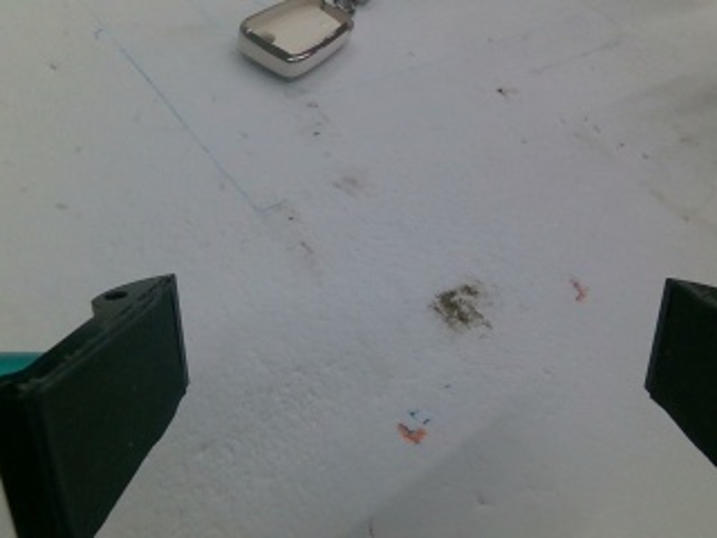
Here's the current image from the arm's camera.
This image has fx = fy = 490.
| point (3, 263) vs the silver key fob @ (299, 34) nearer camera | point (3, 263) |
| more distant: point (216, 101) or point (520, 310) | point (216, 101) |
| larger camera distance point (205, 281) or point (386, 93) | point (386, 93) |
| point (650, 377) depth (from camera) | 97mm |
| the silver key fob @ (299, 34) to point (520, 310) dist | 187mm |
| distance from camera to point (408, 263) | 197mm |
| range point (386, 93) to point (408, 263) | 114mm |
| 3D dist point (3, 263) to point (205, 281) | 68mm |
